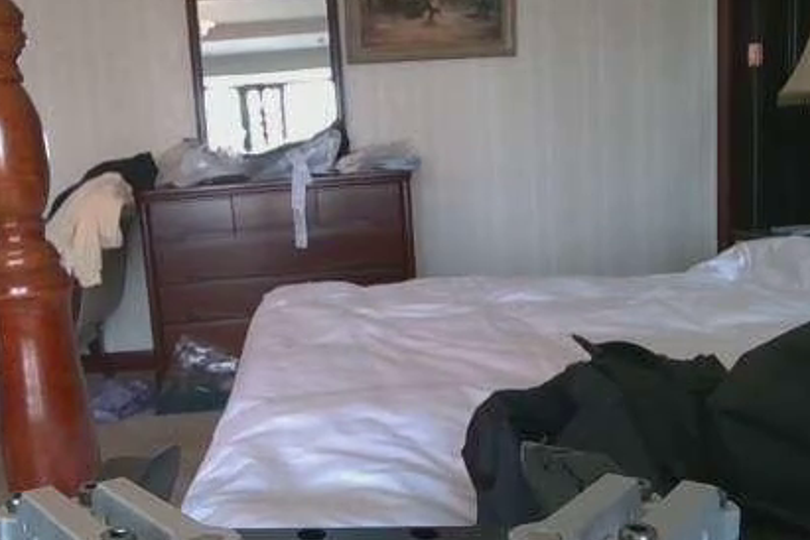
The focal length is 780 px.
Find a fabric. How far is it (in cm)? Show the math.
Position in the image: (85, 227)
Edge pixels: (65, 203), (120, 246)
Size in pixels = sqrt((120 - 65)**2 + (246 - 203)**2) = 70 px
Real size ~ 28.1 cm
Distance from the camera = focal length * real size / size in pixels = 780 * 28.1 / 70 = 313.1 cm
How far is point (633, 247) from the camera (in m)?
3.873
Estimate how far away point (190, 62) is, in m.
3.701
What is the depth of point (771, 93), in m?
3.584
